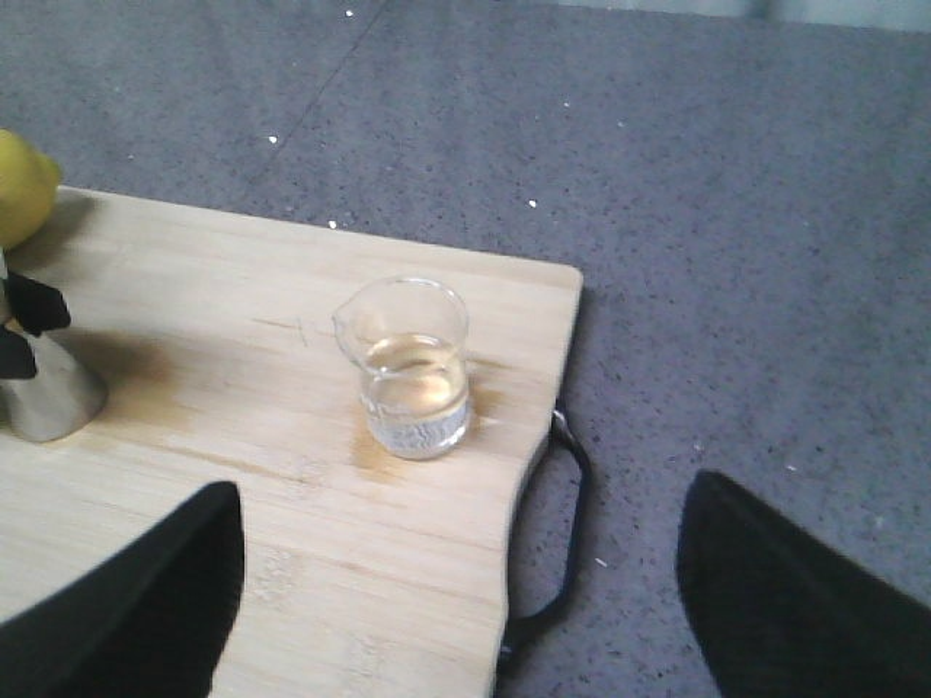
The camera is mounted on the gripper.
How much reach is still needed along the approach axis to get level with the black side handle @ (525, 628) in meters? Format: JSON
=> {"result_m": 0.099}
If I want the jaws centered on the black side handle @ (525, 628) vertically in the wrist view, how far up or down do I go in meters? Format: JSON Use signs: + is up.
=> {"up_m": -0.113}
Which side of the fingers is the lemon on, and how far over in meters? Format: JSON Use signs: + is right.
=> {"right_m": -0.223}
distance from camera to the lemon in meters? Format: JSON
=> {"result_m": 0.370}
Do the fingers need to come up or go down in the wrist cam's view to aim at the lemon? Format: JSON
=> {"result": "up"}
For alignment with the black side handle @ (525, 628), what lateral step should the arm take in meters? Format: JSON Use signs: + is right.
=> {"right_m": 0.020}
